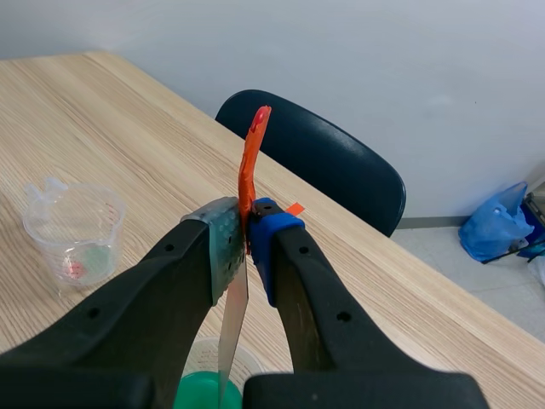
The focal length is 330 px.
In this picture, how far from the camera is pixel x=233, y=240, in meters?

0.119

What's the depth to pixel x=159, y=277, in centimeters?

7.7

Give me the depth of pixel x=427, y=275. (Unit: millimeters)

523

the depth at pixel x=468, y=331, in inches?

18.3

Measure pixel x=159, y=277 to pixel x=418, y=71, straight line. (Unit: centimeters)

120.4

